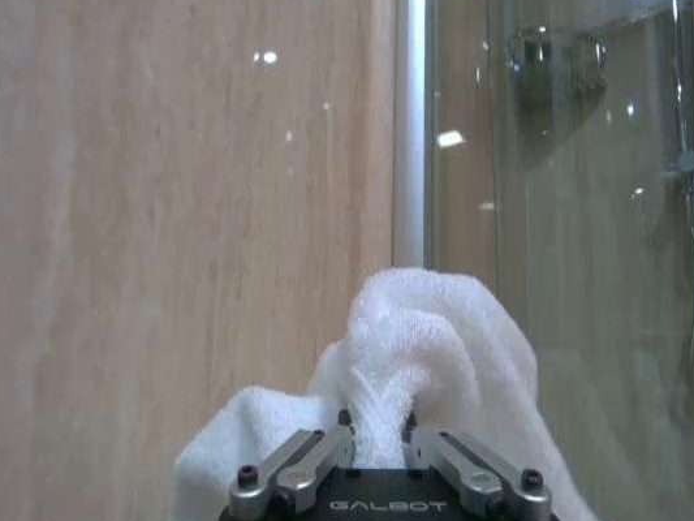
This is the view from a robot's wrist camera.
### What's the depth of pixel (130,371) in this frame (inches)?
10.3 inches

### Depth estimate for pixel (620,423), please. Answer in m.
0.411 meters

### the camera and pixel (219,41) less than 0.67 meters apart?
yes

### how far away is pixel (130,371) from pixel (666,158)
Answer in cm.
50.3 centimeters

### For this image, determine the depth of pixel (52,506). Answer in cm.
22.4 centimeters

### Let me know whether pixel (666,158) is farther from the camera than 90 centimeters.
no

